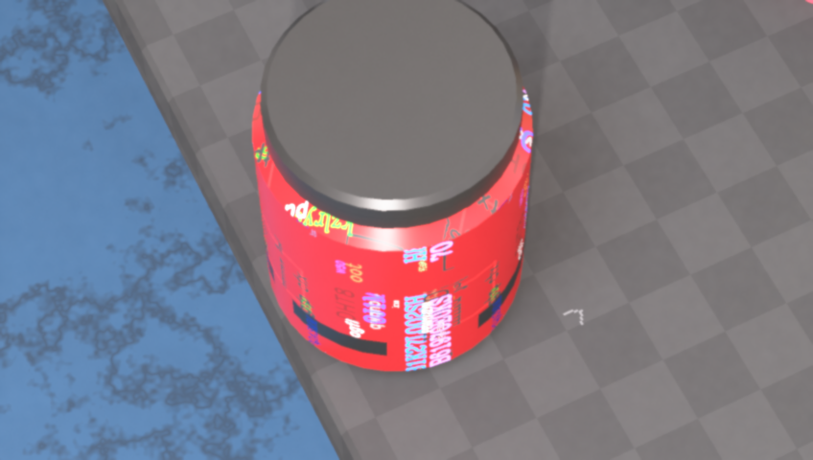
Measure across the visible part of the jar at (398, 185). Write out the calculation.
Physical span: about 7.7 cm
Edge pixels: (258, 185), (527, 185)
Apparent span = 527 - 258 = 269 px
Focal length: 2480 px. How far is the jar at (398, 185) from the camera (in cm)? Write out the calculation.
Distance = focal length * physical span / apparent span = 2480 * 7.7 / 269 = 71.0 cm
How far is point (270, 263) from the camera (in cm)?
75.6
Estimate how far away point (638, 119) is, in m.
0.810
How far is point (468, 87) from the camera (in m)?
0.692
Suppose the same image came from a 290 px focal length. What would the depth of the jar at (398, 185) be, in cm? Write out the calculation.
Distance = focal length * physical span / apparent span = 290 * 7.7 / 269 = 8.3 cm
